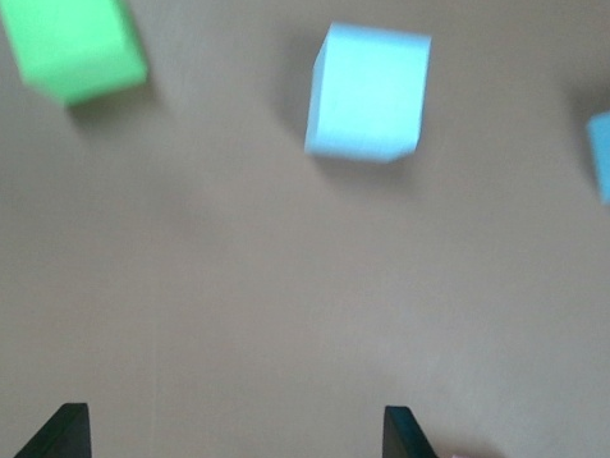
- Depth order question: does the spot at pixel (394,49) come after the spot at pixel (599,49) going away from the camera?
- Nope.
- Tell me how far into the scene the spot at pixel (255,287) sits, measured from the camera. In centimetres, please. Reply in plain English.
- Somewhere near 34.7 cm.
- Seen from the camera, which is farther off, the spot at pixel (446,42) or the spot at pixel (423,440)? Reply in plain English.
- The spot at pixel (446,42) is deeper.
- distance the spot at pixel (599,49) and the spot at pixel (423,440)
In centimetres, please. Reply in plain English.
- I get 35.1 cm.
- In this picture, how far from the camera is the spot at pixel (462,388) (centimetres)? Reply in plain English.
- 36.5 cm, roughly.
